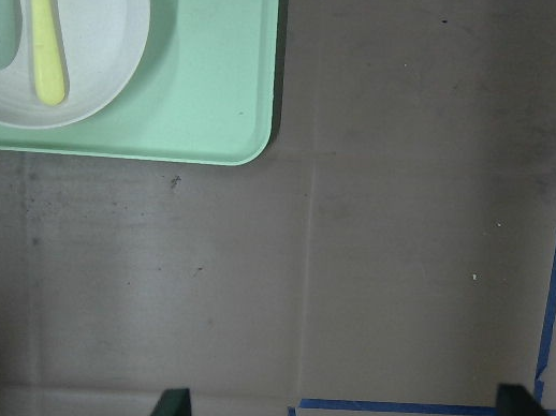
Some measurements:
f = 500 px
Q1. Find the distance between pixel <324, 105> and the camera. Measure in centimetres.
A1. 43.2 centimetres

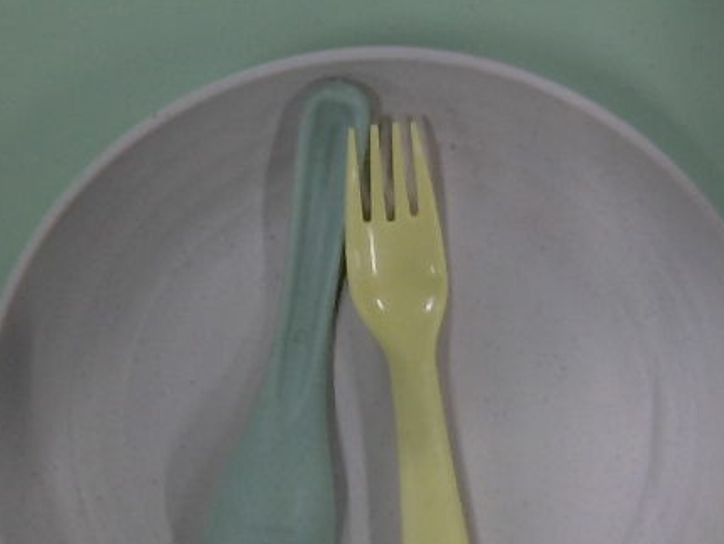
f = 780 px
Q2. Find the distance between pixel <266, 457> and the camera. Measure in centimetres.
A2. 21.1 centimetres

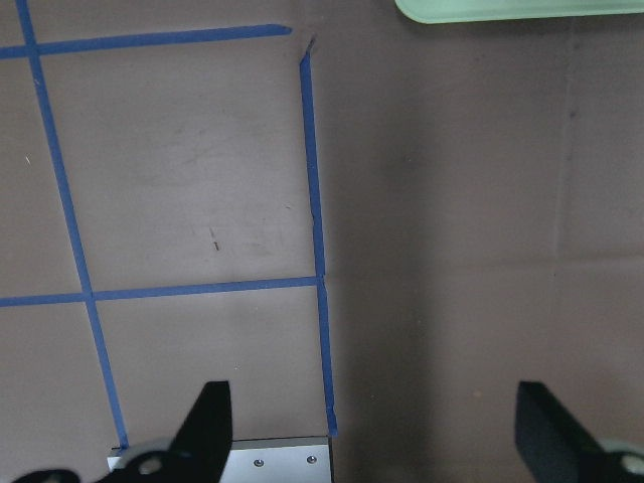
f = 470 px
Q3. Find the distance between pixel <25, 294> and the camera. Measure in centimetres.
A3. 47.1 centimetres

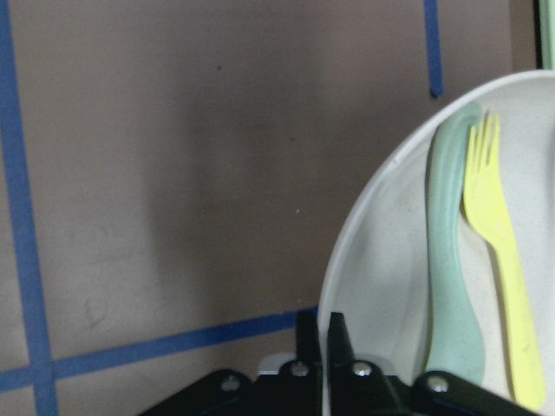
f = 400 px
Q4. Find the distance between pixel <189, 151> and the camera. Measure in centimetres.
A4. 21.5 centimetres

